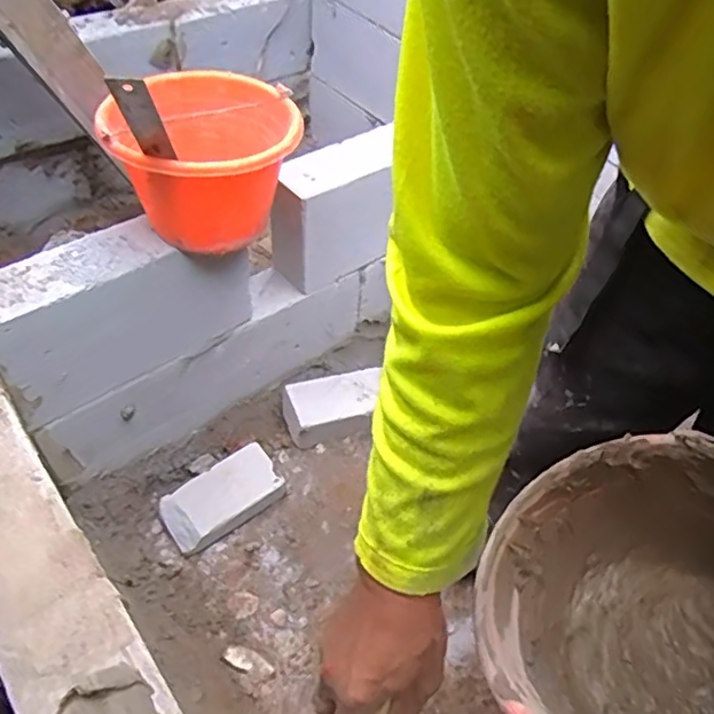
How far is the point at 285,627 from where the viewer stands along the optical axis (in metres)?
1.016

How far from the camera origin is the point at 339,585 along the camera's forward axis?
106.2 cm

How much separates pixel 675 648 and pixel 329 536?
670mm

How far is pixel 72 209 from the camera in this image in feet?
5.090

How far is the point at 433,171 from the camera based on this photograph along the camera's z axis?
11.98 inches

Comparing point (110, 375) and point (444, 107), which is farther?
point (110, 375)

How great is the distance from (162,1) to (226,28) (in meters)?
0.150

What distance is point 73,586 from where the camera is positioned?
0.573 m

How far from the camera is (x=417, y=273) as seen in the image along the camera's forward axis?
0.332 meters

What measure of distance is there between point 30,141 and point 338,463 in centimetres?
96.0

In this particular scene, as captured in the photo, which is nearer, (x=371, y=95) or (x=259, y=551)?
(x=259, y=551)

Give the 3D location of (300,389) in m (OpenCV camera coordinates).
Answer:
(-0.104, 0.060, 1.199)

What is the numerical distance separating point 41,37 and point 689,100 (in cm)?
87.0

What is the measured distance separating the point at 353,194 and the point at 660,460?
69.6 centimetres

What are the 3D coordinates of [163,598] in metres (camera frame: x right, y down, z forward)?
(-0.303, 0.379, 1.016)

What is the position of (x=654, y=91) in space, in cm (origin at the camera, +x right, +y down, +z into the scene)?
(10.7, -9.6, 23.0)

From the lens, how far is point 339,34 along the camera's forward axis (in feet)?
5.385

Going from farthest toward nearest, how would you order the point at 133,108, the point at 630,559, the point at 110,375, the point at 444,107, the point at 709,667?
the point at 110,375 → the point at 133,108 → the point at 630,559 → the point at 709,667 → the point at 444,107

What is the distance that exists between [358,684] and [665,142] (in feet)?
1.139

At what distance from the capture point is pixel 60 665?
0.527 metres

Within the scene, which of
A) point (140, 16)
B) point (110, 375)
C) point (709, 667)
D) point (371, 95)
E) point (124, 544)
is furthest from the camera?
point (371, 95)

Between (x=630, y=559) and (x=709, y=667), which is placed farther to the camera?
(x=630, y=559)

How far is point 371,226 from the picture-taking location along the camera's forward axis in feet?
3.751
